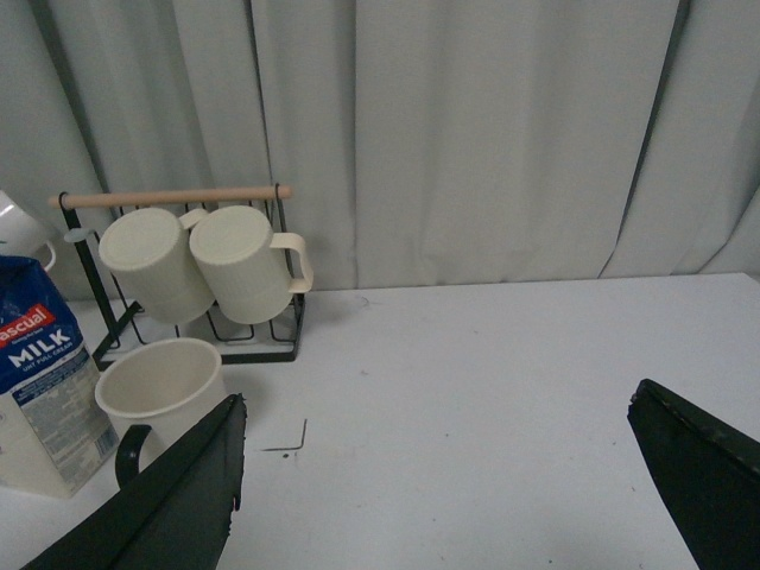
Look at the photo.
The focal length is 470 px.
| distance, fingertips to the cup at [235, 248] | 0.358 m. |
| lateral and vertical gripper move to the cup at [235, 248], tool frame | Left 0.139 m; down 0.111 m. |
